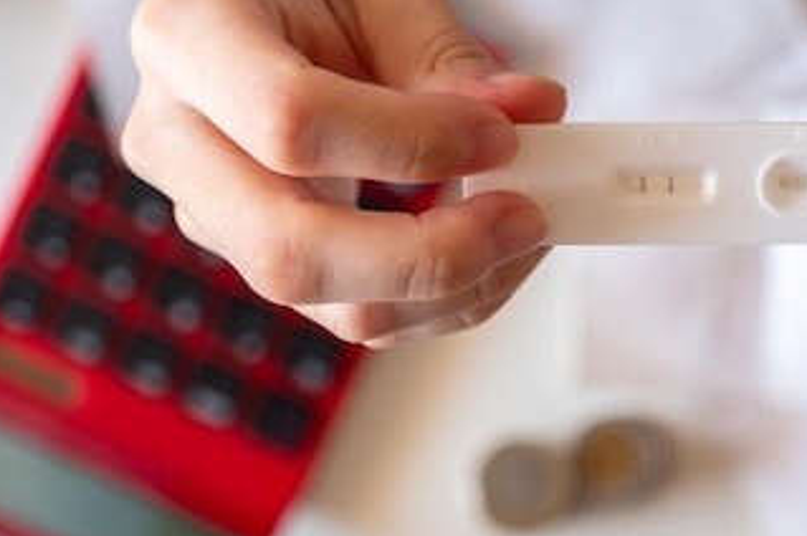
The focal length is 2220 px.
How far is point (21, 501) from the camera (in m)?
0.53
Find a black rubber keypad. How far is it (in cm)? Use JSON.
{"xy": [158, 302], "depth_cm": 53.5}
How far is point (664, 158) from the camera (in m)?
0.37
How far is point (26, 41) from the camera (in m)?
0.54
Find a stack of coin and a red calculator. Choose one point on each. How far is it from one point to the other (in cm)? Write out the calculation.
Stack of coin: pixel (578, 474), depth ≈ 53.0 cm
Red calculator: pixel (120, 393), depth ≈ 53.6 cm
Difference across the image ≈ 11.2 cm
Depth difference = 53.6 − 53.0 = 0.6 cm
Total distance = √(difference across the image² + depth difference²) = √(11.2² + 0.6²) = 11.2 cm
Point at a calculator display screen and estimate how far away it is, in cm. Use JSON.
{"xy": [72, 506], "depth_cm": 53.4}
